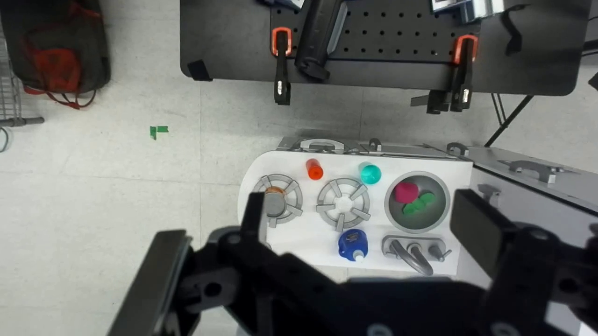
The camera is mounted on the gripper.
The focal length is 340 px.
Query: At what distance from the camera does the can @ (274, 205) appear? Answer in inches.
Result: 32.1 inches
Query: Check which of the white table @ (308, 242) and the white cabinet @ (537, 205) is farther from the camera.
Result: the white table
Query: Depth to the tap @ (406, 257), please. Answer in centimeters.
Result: 81.8 centimeters
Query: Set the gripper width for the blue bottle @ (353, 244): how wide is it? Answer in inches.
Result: 2.8 inches
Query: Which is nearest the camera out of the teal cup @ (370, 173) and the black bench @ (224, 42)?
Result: the black bench
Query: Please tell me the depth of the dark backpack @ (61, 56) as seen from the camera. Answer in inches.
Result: 46.5 inches
